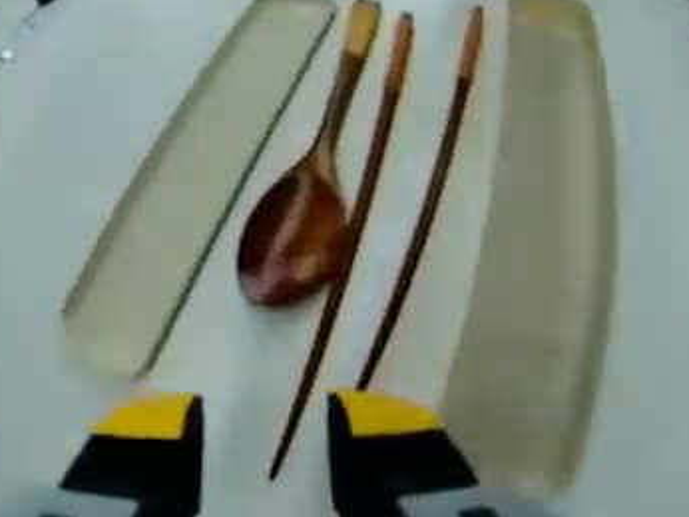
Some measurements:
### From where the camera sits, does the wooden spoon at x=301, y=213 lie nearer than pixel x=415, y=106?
yes

